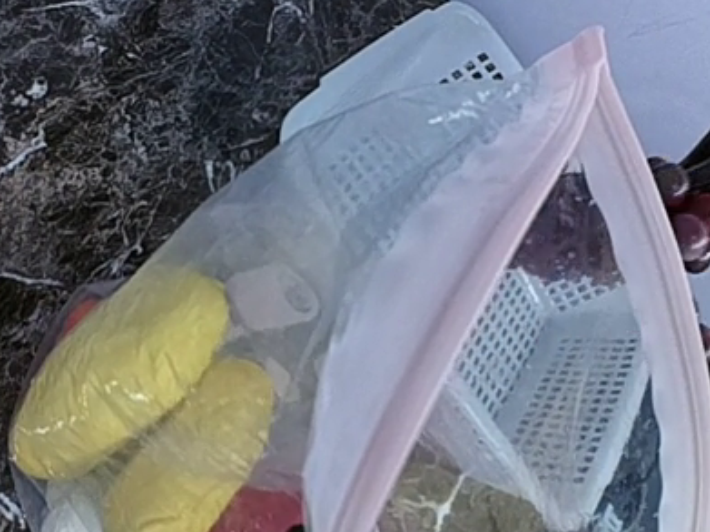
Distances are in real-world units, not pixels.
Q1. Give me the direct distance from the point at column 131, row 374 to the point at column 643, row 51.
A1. Approximately 63.3 centimeters.

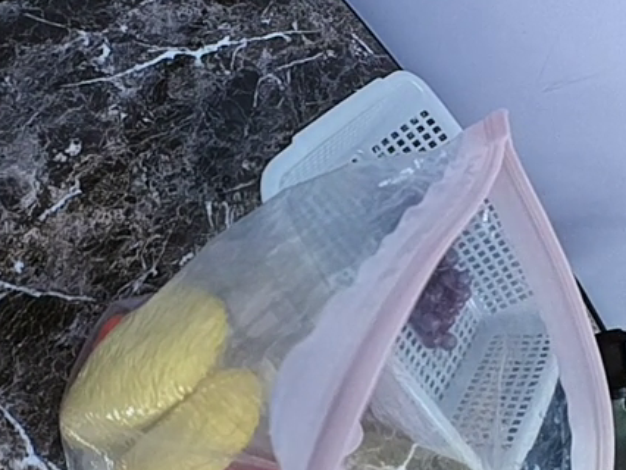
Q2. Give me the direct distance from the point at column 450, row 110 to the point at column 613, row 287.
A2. Approximately 39.8 centimeters.

